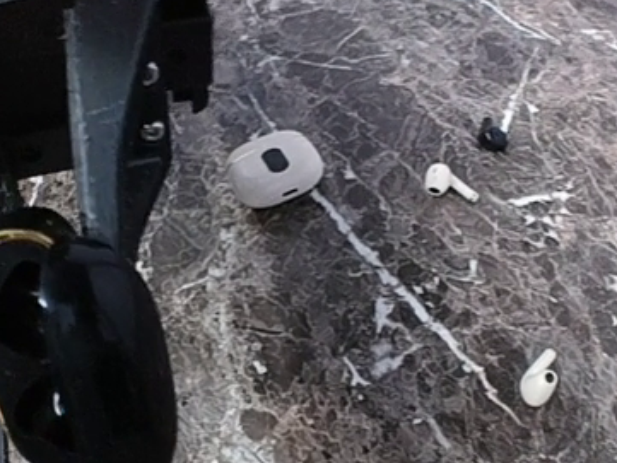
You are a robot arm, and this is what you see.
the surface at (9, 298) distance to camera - 9.6 centimetres.
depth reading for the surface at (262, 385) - 26.9 centimetres.
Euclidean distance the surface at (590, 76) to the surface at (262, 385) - 32.3 centimetres.
